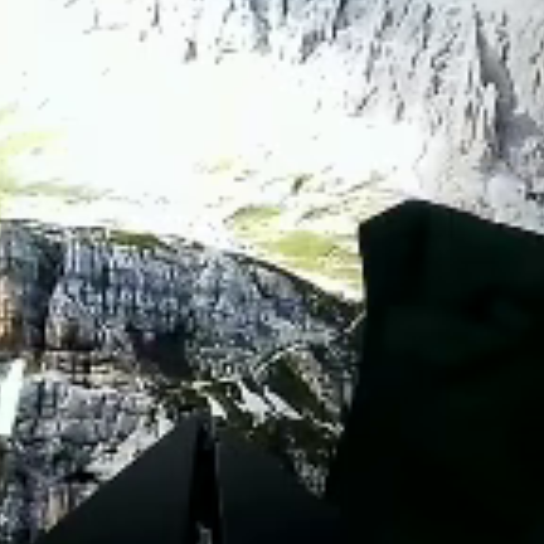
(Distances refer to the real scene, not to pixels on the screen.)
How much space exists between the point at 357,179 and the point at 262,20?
9.0 centimetres

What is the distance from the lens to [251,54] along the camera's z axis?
43.9cm

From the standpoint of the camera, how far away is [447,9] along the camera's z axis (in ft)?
1.534

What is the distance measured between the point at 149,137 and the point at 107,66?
0.125 ft

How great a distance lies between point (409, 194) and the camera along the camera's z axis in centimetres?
46.8

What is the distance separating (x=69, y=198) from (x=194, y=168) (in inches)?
2.42

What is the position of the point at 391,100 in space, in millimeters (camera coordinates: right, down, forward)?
(59, -86, 461)

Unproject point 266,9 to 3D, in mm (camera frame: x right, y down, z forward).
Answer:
(-3, -126, 440)

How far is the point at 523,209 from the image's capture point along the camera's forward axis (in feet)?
1.595

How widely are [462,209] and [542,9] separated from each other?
0.110m

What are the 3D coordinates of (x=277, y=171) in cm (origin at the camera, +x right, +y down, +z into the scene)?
(0.3, -4.9, 44.7)

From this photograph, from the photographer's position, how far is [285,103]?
1.462 ft

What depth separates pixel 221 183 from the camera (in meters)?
0.440

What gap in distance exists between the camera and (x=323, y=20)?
0.448m

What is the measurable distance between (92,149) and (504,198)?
0.213 metres

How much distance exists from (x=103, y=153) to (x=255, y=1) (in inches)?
4.05

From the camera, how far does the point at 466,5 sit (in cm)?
47.1

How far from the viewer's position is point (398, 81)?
461 mm
